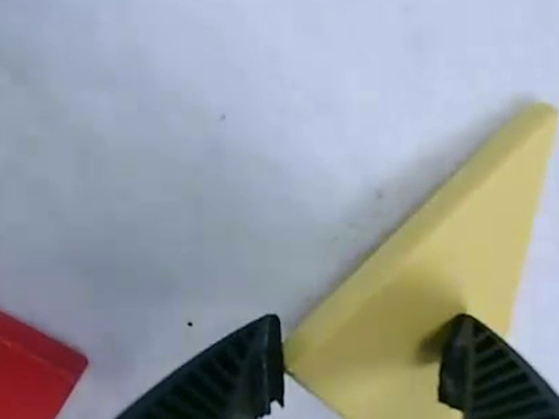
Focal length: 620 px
How far do you reckon the spot at pixel 161,205 is from the yellow triangle at pixel 451,272? Use centimeters. Number only. 6.0
How far do you reckon the spot at pixel 242,158 is from the spot at pixel 228,184? Use centimeters. Number only. 0.6
How far do you reckon the spot at pixel 188,70 is from the spot at pixel 63,364? Use centimeters. Number only. 6.9
How far do you reckon the spot at pixel 59,193 is from the spot at pixel 278,72? Use centimeters. Number only. 5.1
Say the depth of the yellow triangle at pixel 451,272. Use centimeters. Number only. 12.0
Need depth of the spot at pixel 242,158 from the camera. Use centimeters. Number only. 12.4
What distance is the spot at pixel 228,184 from the camera at? Use centimeters. Number only. 12.6
What's the depth of the spot at pixel 161,205 in this frame? Use centimeters. Number only. 12.9
